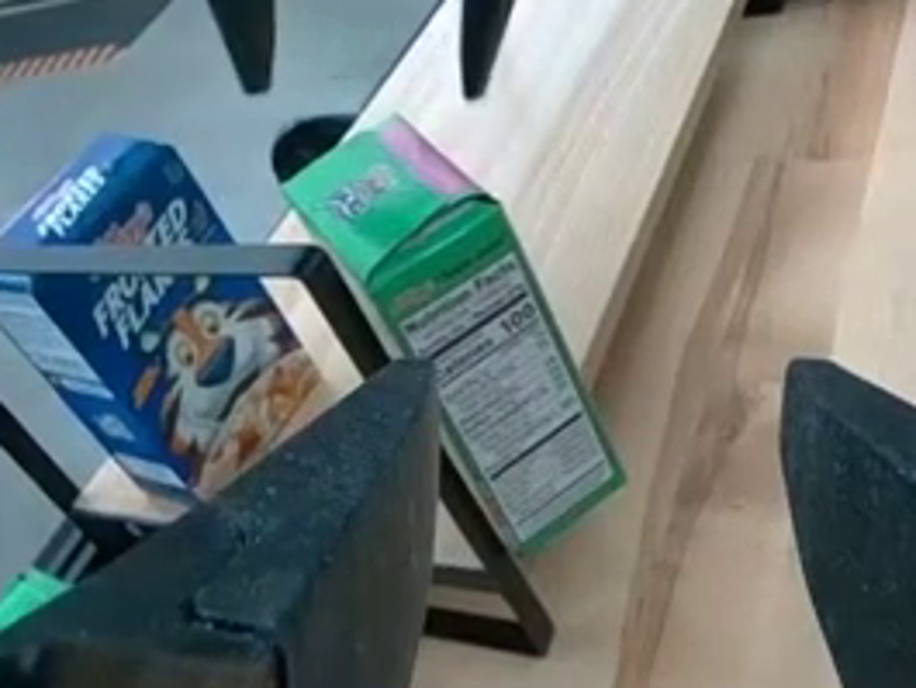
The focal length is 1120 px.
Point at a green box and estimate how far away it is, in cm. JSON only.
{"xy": [406, 219], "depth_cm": 29.2}
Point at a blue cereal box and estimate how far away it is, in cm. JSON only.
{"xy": [174, 361], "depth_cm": 39.1}
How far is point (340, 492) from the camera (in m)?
0.08
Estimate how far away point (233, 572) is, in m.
0.07
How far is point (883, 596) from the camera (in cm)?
8.3
